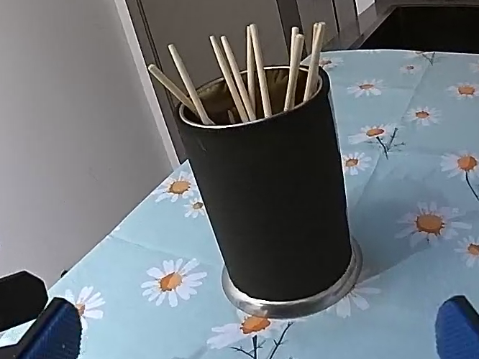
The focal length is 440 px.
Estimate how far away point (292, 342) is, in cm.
31.1
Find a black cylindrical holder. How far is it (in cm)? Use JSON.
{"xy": [270, 176], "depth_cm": 27.2}
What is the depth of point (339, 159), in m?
0.303
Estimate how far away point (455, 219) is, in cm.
37.7
